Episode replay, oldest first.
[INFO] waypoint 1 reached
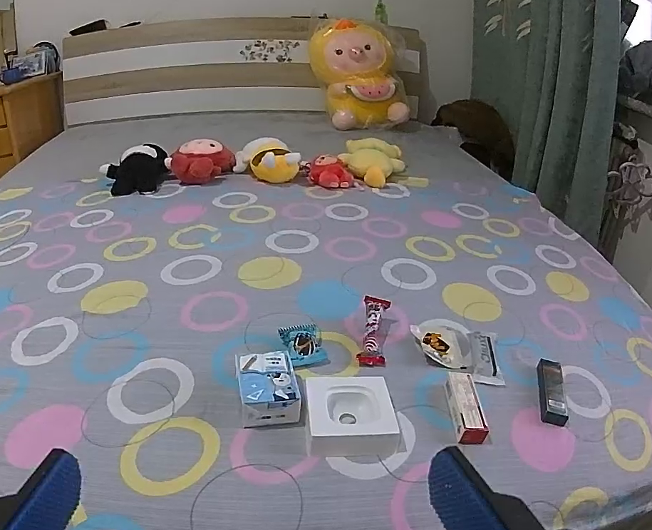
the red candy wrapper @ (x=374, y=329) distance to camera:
593 mm
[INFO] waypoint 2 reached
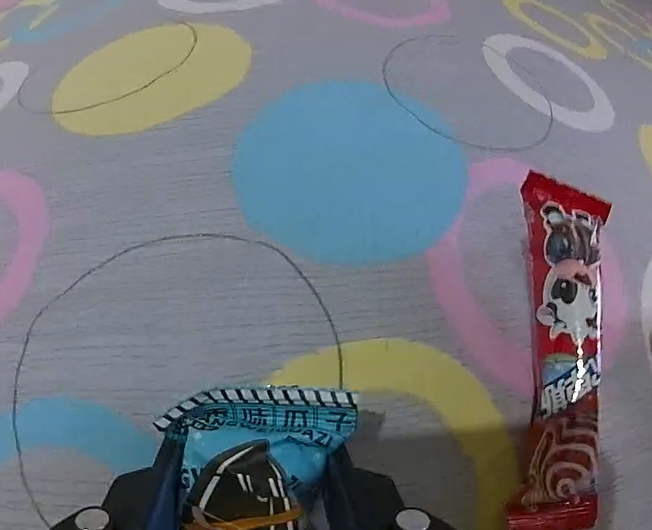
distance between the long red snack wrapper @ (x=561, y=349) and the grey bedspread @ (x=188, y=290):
120 mm
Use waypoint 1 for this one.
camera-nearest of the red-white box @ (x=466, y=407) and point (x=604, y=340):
the red-white box @ (x=466, y=407)
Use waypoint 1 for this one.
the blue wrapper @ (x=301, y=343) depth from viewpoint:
564 mm
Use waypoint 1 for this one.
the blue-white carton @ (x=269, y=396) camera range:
444 mm
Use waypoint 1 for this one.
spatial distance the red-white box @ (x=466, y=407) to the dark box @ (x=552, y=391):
147 mm
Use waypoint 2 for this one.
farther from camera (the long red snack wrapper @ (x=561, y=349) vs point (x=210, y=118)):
point (x=210, y=118)
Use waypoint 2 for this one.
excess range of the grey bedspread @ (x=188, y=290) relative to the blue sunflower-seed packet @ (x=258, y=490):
50 mm
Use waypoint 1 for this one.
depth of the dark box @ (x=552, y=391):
517 mm
